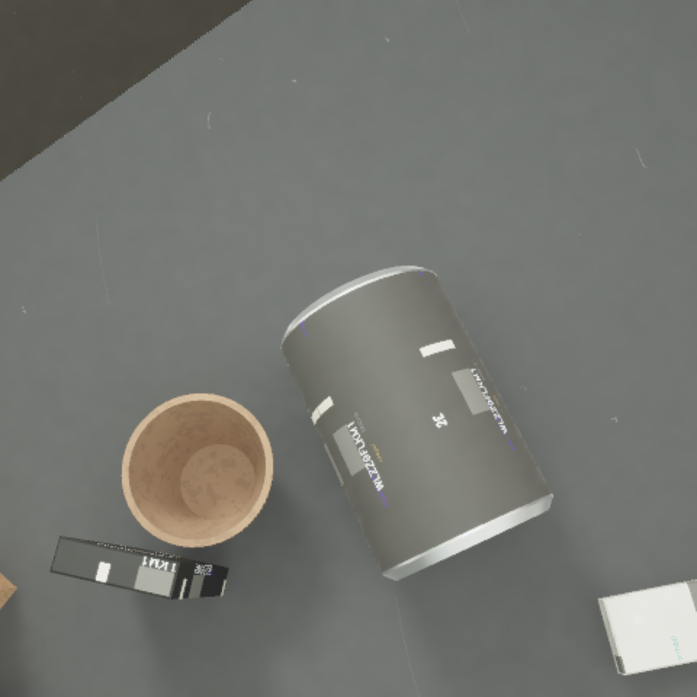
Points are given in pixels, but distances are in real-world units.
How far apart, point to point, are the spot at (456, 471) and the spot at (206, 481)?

128 millimetres

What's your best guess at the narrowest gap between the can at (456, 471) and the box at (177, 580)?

60 millimetres

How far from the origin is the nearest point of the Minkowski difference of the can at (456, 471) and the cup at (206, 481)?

20 millimetres

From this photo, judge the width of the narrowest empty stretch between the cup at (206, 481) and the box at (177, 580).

5 millimetres

